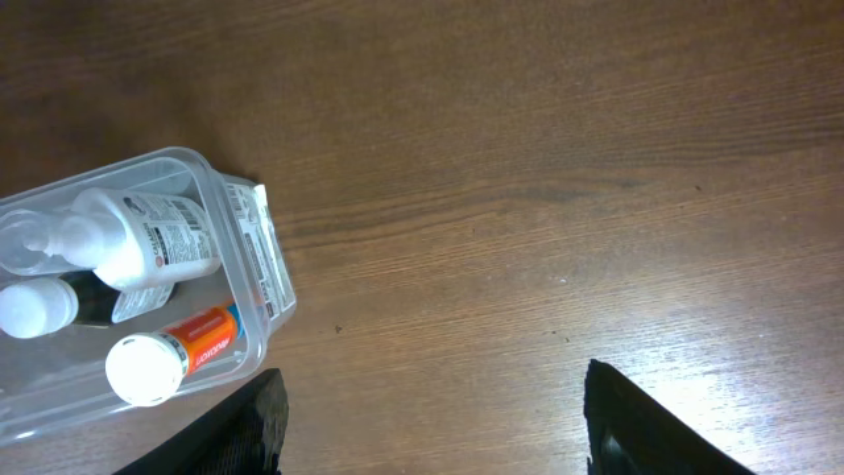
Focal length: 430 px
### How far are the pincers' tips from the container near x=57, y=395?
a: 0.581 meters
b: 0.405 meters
b

